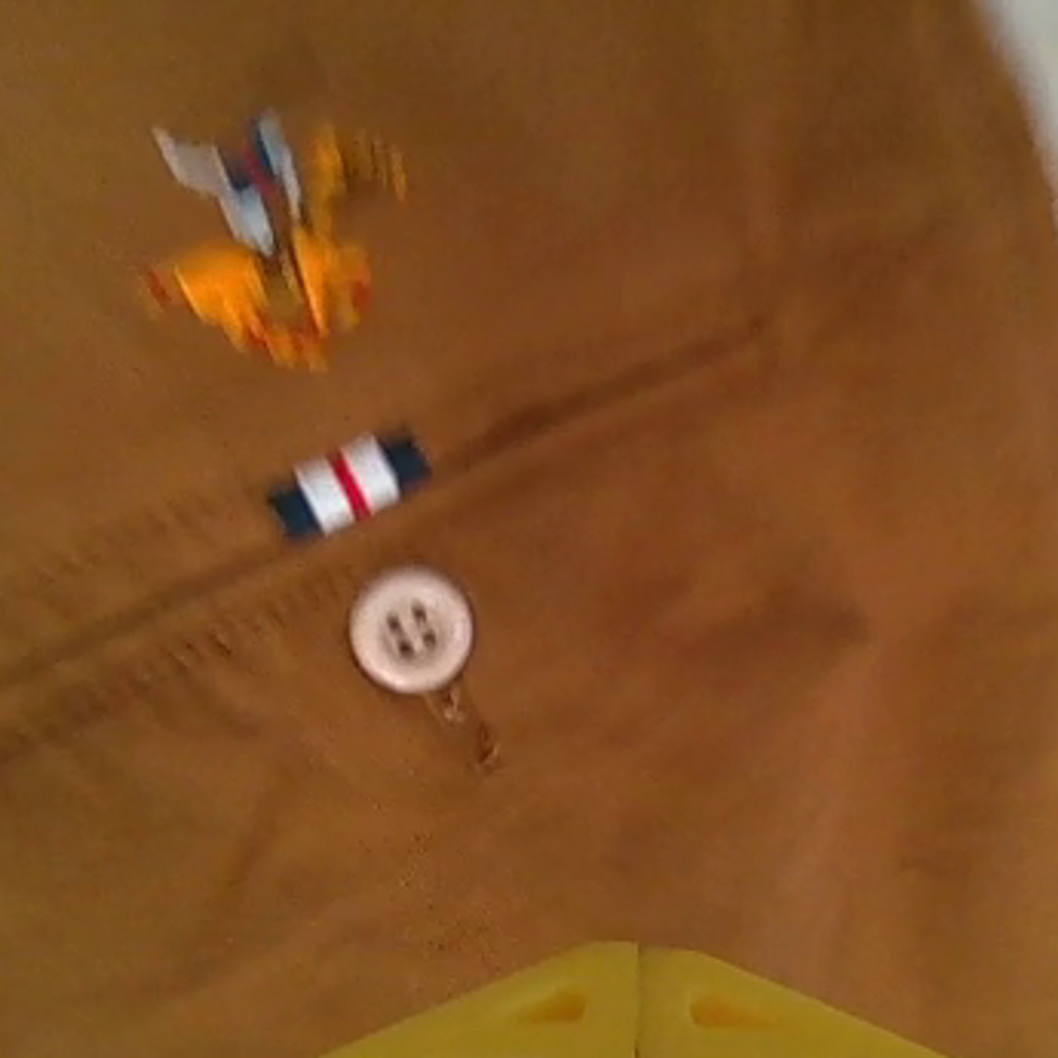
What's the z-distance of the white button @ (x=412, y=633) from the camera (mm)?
183 millimetres

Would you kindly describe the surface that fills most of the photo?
It is brown fabric with a seam running across it.

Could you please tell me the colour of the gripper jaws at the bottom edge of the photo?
Yellow

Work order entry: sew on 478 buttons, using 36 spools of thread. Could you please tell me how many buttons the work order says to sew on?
The work order says to sew on 478 buttons.

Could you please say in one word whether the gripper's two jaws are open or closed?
Closed

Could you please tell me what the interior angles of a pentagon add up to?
The interior angles of a pentagon add up to 540 degrees.

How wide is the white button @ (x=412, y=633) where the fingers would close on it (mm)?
19 millimetres

